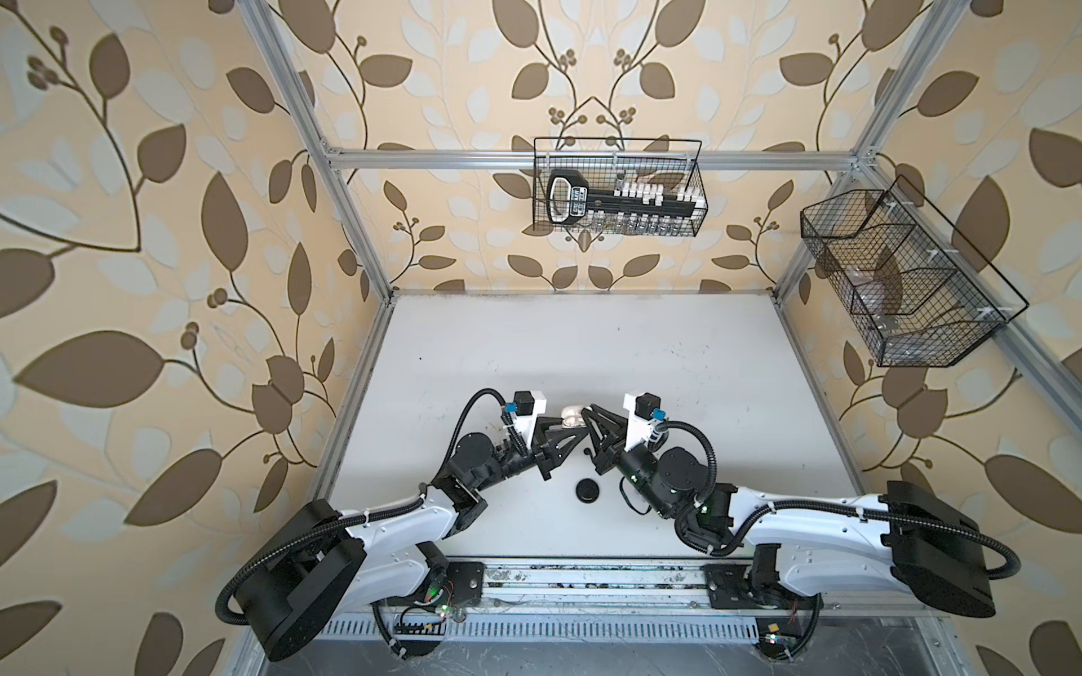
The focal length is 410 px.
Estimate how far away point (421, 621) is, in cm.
74.5
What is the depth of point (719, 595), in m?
0.740
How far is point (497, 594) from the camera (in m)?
0.749
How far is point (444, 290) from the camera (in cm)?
124.8
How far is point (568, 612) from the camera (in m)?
0.729
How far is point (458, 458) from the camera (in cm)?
60.5
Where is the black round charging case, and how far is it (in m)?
(587, 490), 0.848 m
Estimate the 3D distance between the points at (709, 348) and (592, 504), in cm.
52.1
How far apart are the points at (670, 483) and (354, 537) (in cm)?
38.1
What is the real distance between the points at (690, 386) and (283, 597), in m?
0.876
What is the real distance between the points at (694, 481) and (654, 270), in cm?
76.6
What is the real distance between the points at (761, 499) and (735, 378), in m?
0.528
